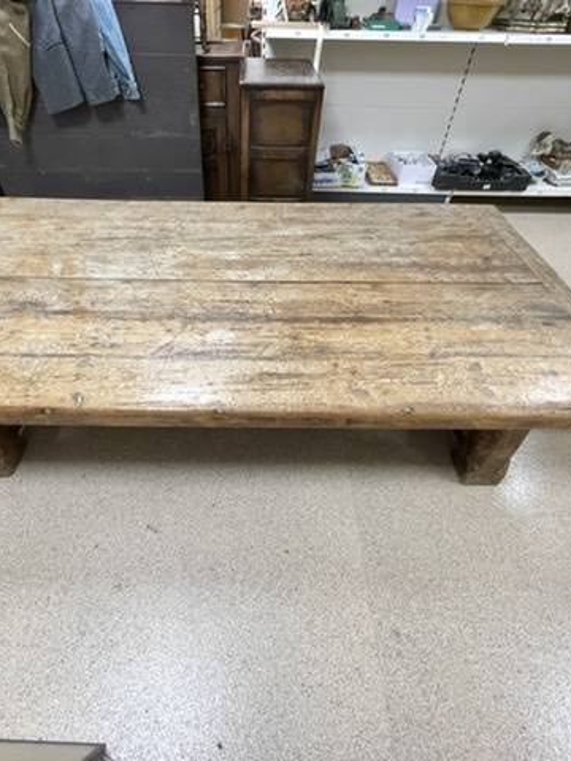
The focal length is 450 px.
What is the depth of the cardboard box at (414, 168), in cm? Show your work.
Edge pixels: (386, 164), (436, 164)
Actual size ≈ 29.4 cm
Size in pixels = 436 - 386 = 50 px
Depth = focal length · actual size / size in pixels = 450 · 29.4 / 50 = 264.6 cm
